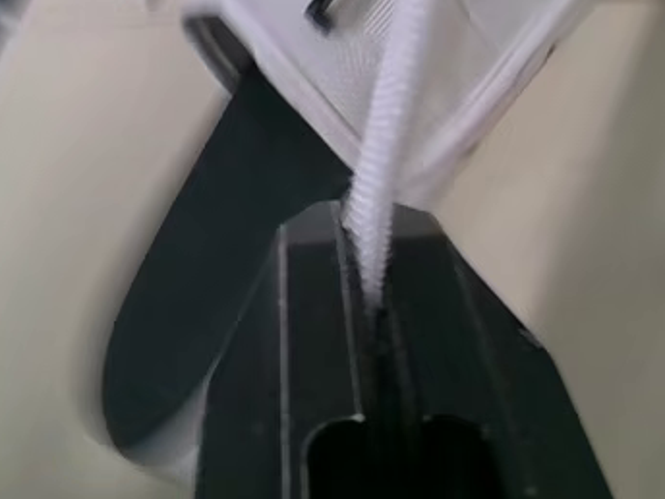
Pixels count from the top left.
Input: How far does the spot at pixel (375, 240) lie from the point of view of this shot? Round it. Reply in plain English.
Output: Maybe 8 cm.
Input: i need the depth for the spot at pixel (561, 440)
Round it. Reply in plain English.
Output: That's 7 cm.
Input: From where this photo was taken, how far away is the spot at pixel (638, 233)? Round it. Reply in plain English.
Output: Somewhere near 15 cm.
